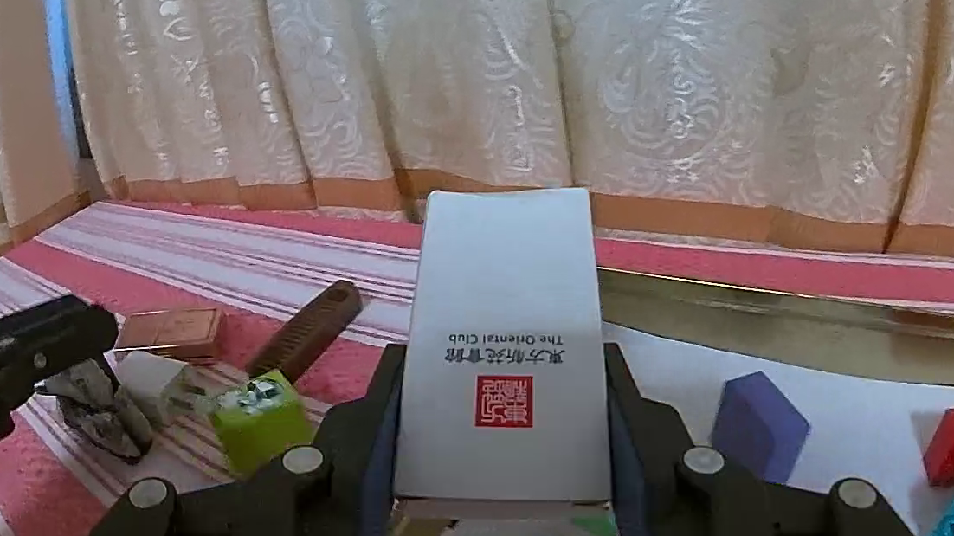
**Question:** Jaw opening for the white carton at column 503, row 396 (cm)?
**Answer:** 3.9 cm.

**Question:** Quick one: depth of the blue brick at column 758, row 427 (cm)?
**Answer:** 17.4 cm.

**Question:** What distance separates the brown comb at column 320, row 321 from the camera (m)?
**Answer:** 0.304 m.

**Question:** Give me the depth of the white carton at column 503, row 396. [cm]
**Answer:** 9.8 cm.

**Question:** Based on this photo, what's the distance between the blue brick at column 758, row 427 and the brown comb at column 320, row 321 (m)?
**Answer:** 0.244 m.

